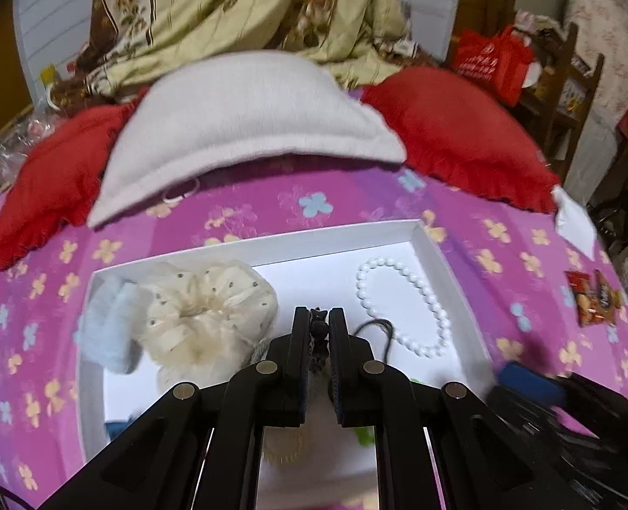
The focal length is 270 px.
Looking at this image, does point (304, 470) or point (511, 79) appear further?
point (511, 79)

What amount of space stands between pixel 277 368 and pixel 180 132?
0.290 m

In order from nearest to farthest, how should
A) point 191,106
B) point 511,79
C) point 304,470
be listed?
point 304,470, point 191,106, point 511,79

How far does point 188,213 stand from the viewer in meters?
0.287

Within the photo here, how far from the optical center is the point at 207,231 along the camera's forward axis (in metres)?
0.272

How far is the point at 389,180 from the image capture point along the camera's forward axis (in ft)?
1.046

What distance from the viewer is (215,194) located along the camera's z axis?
30.5 centimetres

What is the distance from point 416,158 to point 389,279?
19.8cm

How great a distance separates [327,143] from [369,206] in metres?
0.088

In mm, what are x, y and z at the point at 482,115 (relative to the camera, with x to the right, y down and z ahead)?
(266, -221, 320)

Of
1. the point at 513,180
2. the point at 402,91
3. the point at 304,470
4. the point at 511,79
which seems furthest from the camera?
the point at 511,79

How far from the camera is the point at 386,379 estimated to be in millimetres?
72

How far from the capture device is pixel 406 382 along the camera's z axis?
7.1 cm

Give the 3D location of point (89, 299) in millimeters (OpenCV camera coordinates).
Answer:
(-212, 42, 184)

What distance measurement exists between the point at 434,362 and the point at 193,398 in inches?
7.92

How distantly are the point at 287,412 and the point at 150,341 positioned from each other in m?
0.157

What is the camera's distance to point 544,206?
316 millimetres

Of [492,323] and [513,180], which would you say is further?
[513,180]

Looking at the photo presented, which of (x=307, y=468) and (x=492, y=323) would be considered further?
(x=492, y=323)

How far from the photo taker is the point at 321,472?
0.149 m

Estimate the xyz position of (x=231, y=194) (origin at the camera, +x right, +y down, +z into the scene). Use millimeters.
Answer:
(-99, -72, 305)

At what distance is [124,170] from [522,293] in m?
0.494

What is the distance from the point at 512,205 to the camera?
0.323 m
